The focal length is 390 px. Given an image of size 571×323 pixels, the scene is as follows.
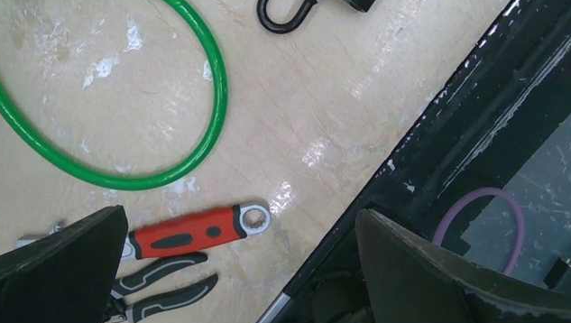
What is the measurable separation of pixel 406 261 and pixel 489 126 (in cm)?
31.3

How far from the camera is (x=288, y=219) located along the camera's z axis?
0.381 meters

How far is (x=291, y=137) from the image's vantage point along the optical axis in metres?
0.356

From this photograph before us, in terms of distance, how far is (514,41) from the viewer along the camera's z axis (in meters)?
0.346

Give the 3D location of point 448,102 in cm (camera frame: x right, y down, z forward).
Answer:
(14.7, -5.4, 35.8)

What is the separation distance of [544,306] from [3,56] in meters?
0.387

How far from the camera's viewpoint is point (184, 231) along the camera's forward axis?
35.6 cm

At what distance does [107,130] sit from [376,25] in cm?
25.2

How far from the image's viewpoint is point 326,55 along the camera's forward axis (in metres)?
0.336

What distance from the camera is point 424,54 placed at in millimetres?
345

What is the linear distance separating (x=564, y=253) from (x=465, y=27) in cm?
25.7

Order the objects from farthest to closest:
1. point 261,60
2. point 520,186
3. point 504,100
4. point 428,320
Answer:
point 520,186, point 504,100, point 261,60, point 428,320

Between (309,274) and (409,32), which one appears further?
(309,274)

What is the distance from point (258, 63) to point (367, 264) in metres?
0.235

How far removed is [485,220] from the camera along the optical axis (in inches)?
15.54

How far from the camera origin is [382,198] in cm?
38.0

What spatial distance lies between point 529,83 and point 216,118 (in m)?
0.282

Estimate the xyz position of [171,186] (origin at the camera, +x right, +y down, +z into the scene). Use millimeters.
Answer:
(-107, 23, 358)

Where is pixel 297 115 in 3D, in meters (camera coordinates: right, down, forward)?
(0.010, -0.041, 0.350)

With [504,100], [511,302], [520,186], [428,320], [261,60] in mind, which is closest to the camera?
[511,302]

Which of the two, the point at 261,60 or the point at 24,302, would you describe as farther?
the point at 261,60

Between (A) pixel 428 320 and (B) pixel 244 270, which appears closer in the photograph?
(A) pixel 428 320

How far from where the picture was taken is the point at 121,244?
0.141 meters
